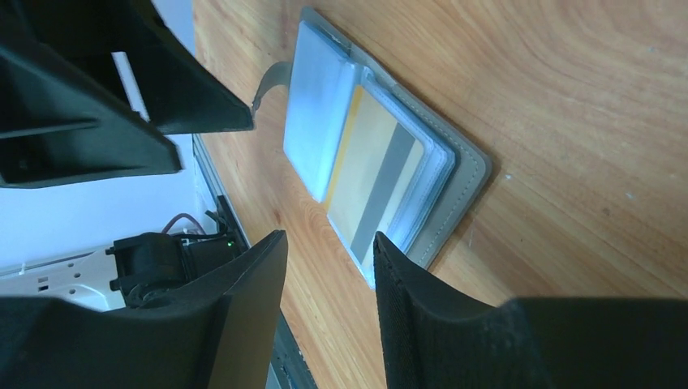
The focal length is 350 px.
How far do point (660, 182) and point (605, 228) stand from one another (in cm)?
1.8

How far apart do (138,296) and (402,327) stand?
41.2cm

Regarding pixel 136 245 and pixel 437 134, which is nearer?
pixel 437 134

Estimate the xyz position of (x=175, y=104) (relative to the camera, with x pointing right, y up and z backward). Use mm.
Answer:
(-96, 52, -203)

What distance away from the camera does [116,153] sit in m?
0.15

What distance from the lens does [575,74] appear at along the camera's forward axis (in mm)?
98

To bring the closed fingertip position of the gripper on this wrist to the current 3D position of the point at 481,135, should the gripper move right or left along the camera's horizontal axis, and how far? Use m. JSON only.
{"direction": "right", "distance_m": 0.058}

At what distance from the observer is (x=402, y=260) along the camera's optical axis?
0.11 metres

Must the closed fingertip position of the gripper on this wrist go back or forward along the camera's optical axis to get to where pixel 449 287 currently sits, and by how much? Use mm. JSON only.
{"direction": "back", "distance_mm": 63}

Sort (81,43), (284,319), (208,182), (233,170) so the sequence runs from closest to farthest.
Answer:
(81,43)
(284,319)
(233,170)
(208,182)

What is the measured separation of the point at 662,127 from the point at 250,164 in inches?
14.01

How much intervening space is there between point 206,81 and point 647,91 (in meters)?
0.19

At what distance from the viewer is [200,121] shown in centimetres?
20.3

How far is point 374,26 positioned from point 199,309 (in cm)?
15.1

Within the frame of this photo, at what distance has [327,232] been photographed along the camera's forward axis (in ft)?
0.83

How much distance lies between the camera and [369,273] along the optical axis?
0.627 feet

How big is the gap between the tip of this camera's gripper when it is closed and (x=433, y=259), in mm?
50

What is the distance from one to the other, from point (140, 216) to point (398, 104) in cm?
74.9

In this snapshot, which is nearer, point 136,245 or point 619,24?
point 619,24

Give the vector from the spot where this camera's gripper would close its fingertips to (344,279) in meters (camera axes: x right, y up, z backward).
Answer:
(0.009, -0.042, -0.097)

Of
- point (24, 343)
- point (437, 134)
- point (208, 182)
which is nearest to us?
point (24, 343)

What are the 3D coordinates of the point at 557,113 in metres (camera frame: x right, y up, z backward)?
(0.065, 0.024, -0.104)

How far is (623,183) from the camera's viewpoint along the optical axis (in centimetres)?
9.3

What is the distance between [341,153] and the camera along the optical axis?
0.640ft

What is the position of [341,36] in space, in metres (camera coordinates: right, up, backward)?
(0.001, 0.083, -0.185)

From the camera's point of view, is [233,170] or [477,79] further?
[233,170]

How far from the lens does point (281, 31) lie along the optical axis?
257mm
